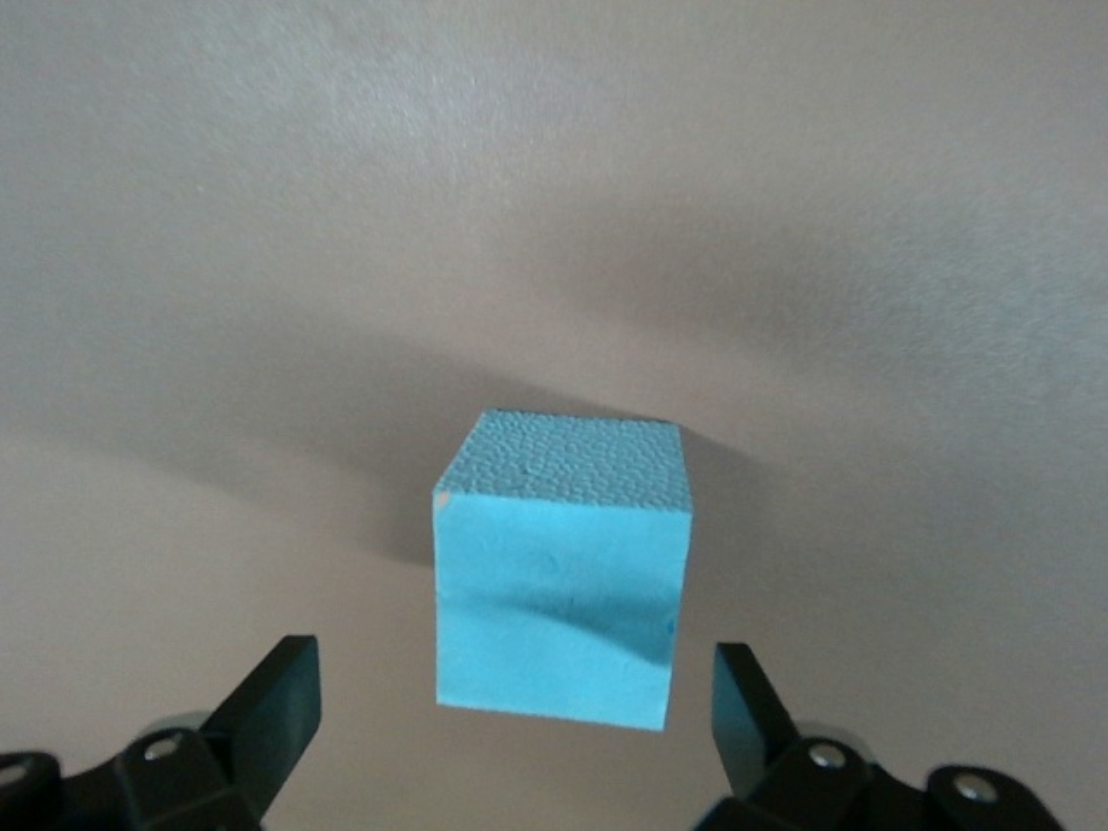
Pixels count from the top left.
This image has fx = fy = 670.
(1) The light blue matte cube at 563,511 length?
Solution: 8.1 cm
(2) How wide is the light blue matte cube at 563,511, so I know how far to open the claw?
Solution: 5.8 cm
